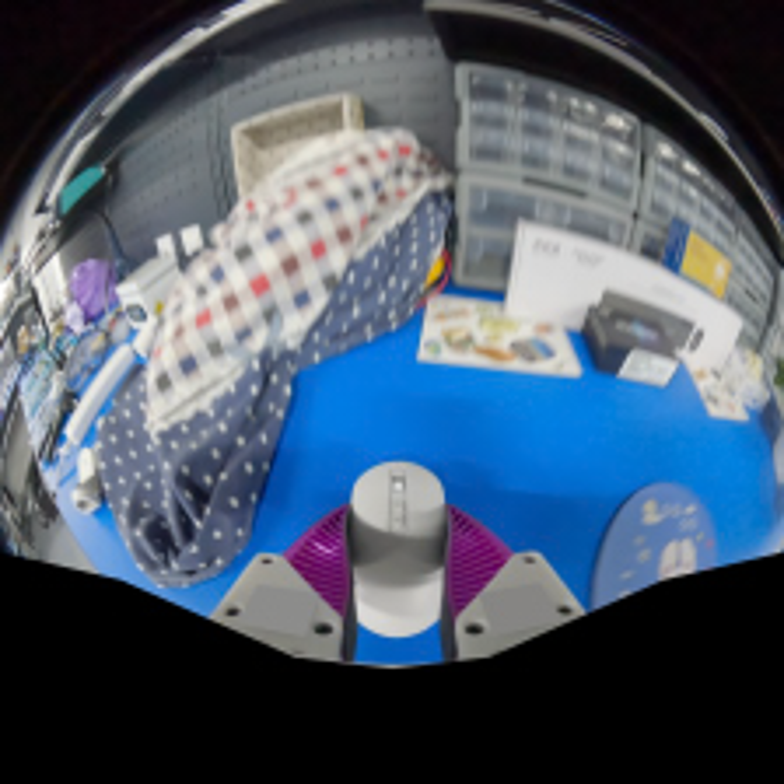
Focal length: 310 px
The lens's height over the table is 238mm.
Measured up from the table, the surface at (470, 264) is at 50mm.
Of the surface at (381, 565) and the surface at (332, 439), the surface at (381, 565) is higher.
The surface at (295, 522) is 0mm above the table.
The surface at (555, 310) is 27mm above the table.
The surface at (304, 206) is 176mm above the table.
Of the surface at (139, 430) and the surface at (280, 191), the surface at (280, 191) is higher.
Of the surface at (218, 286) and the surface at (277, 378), the surface at (277, 378) is lower.
